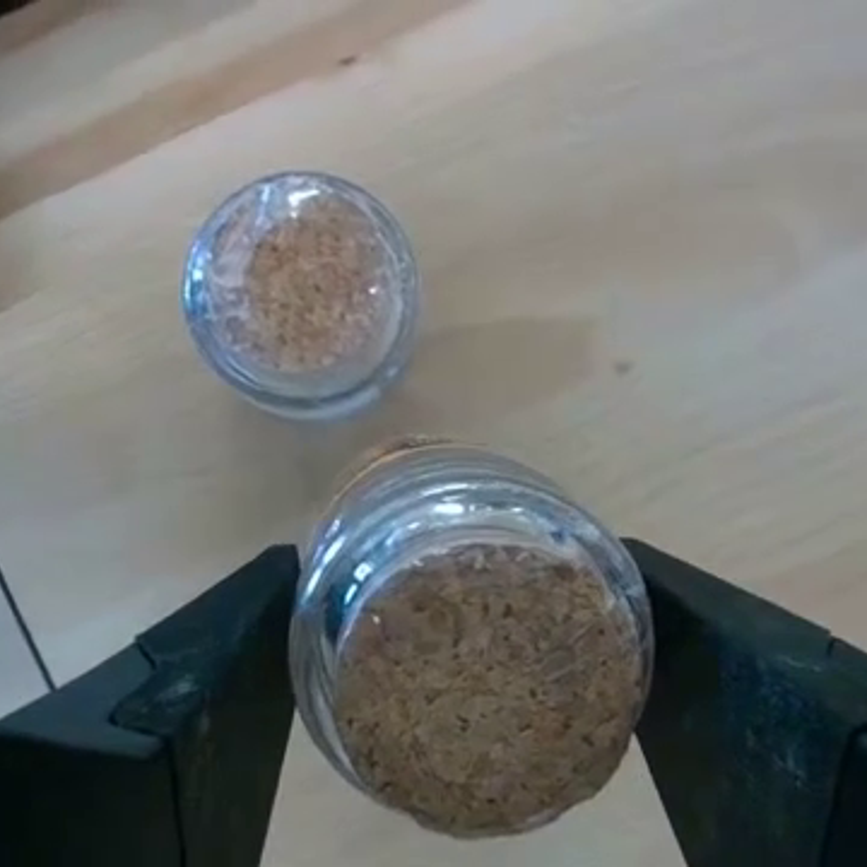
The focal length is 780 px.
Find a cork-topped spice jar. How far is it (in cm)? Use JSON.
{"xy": [470, 624], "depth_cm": 7.3}
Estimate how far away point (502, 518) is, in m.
0.08
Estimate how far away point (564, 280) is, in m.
0.16
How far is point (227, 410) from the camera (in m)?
0.16
